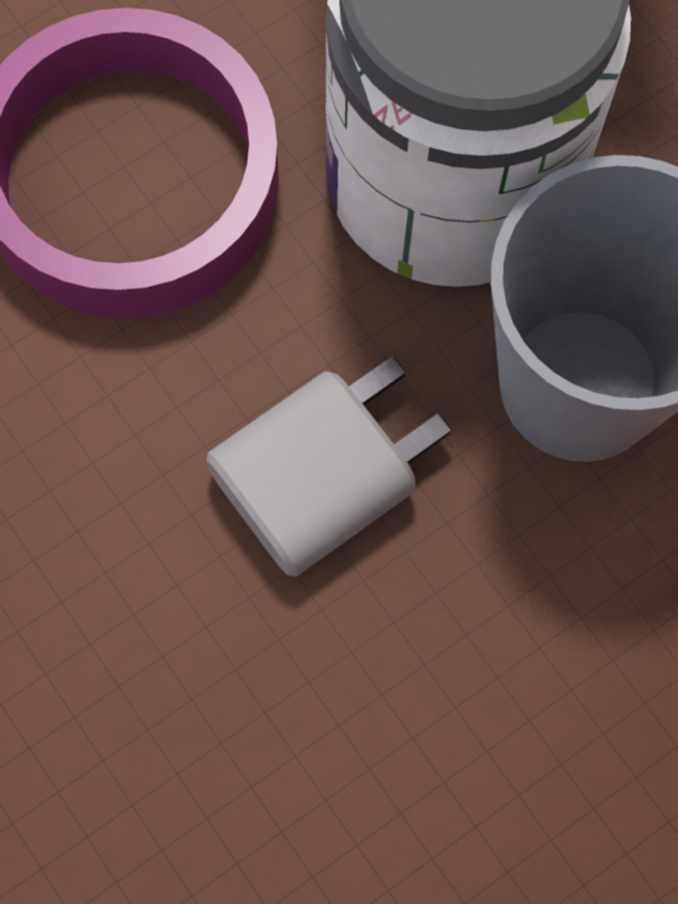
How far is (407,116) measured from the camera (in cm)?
43.5

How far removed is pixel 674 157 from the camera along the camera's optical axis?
54.1cm

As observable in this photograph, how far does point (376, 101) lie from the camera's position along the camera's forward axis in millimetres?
438

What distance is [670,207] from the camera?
0.460m

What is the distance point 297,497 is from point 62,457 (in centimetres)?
7.6

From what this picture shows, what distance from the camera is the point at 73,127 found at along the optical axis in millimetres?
542

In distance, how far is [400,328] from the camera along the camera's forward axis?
52.4 cm

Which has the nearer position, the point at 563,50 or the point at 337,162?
the point at 563,50

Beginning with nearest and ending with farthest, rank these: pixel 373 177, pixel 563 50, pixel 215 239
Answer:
pixel 563 50 < pixel 373 177 < pixel 215 239

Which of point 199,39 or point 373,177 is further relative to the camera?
point 199,39

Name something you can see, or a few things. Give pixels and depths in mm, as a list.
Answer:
- cup (590, 306): 518 mm

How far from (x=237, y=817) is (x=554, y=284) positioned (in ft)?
0.582

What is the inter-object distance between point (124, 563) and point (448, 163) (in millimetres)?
152

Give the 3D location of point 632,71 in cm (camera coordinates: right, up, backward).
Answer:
(9.4, 12.1, -54.9)

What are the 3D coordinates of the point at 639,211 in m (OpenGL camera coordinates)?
(0.081, 0.065, -0.467)

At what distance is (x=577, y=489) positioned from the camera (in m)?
0.510

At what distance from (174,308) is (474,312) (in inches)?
3.60

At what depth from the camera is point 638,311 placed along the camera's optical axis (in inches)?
20.01
